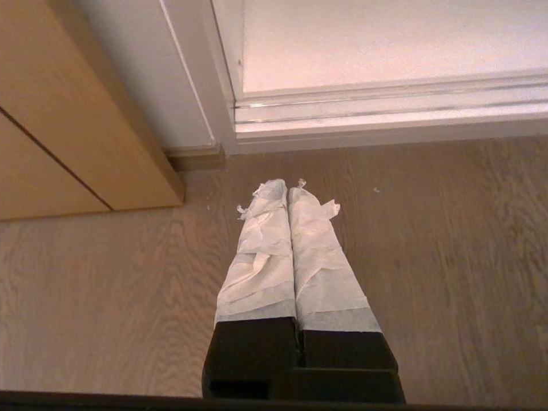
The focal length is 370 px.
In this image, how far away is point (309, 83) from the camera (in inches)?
30.91

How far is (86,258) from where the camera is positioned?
0.730 metres

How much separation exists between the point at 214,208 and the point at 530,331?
1.954 feet

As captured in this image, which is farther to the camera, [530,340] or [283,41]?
[283,41]

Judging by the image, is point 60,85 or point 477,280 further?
point 477,280

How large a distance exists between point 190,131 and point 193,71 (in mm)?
145

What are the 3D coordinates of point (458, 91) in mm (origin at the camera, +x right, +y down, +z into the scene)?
(363, -226, 761)

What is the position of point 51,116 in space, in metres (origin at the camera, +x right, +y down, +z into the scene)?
(-0.302, -0.121, 0.481)

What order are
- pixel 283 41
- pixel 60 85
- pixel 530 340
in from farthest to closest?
1. pixel 283 41
2. pixel 530 340
3. pixel 60 85

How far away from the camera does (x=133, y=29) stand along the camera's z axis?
0.497 metres

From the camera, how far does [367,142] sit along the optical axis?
0.794 m

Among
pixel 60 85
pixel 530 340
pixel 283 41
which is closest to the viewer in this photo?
pixel 60 85

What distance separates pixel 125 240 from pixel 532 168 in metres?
0.823

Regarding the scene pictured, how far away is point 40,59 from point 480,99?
754 mm

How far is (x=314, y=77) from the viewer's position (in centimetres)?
78.9

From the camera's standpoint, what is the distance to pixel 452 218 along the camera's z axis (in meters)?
0.724

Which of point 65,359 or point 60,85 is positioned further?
point 65,359

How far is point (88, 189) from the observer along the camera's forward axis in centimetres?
66.4

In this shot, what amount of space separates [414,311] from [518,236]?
243mm

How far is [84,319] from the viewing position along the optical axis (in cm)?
67.9

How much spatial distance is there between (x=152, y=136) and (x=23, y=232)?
419 millimetres

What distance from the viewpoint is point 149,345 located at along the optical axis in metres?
0.654

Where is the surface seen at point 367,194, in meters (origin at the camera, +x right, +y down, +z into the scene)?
(0.184, -0.022, 0.755)
